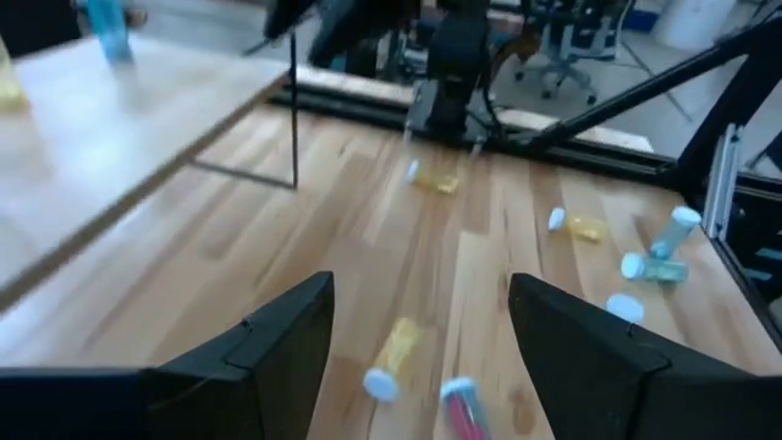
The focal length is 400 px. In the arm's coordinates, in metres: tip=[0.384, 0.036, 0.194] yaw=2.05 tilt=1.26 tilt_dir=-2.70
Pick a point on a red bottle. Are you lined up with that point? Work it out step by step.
Red bottle: pixel (462, 411)
Where the gripper would land if lowered straight down: below the picture
Gap right in the picture ≈ 0.059 m
Gap up in the picture ≈ 0.064 m
Picture right, in the arm's axes = (cos(yaw), sin(yaw)) = (cos(2.05), sin(2.05)) = (-0.461, 0.887)
Picture up, in the arm's axes = (-sin(yaw), cos(yaw)) = (-0.887, -0.461)
Move = gap right · picture right + gap up · picture up = 0.059 · (-0.461, 0.887) + 0.064 · (-0.887, -0.461) = (-0.084, 0.023) m
New position = tip + move = (0.384, 0.036) + (-0.084, 0.023) = (0.300, 0.059) m
Distance to move = √((-0.084)² + 0.023²) = 0.087 m
Lined up (within 0.02 m)? 0.087 ≥ 0.02, so no
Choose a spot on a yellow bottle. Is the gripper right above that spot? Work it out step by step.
Yellow bottle: pixel (394, 358)
Where the gripper would land if lowered straight down: below the picture
Gap right in the picture ≈ 0.012 m
Gap up in the picture ≈ 0.111 m
Picture right, in the arm's axes = (cos(yaw), sin(yaw)) = (cos(2.05), sin(2.05)) = (-0.461, 0.887)
Picture up, in the arm's axes = (-sin(yaw), cos(yaw)) = (-0.887, -0.461)
Move = gap right · picture right + gap up · picture up = 0.012 · (-0.461, 0.887) + 0.111 · (-0.887, -0.461) = (-0.104, -0.041) m
New position = tip + move = (0.384, 0.036) + (-0.104, -0.041) = (0.280, -0.005) m
Distance to move = √((-0.104)² + (-0.041)²) = 0.112 m
Lined up (within 0.02 m)? 0.112 ≥ 0.02, so no
